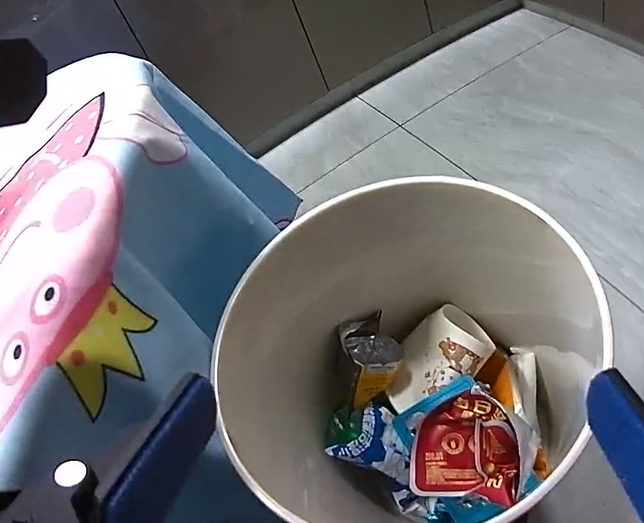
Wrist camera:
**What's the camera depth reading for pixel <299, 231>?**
Approx. 269 millimeters.

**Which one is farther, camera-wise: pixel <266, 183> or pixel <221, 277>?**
Pixel <266, 183>.

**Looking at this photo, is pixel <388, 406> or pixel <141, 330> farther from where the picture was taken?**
Pixel <388, 406>.

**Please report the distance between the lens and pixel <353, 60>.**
Approx. 1088 millimeters.

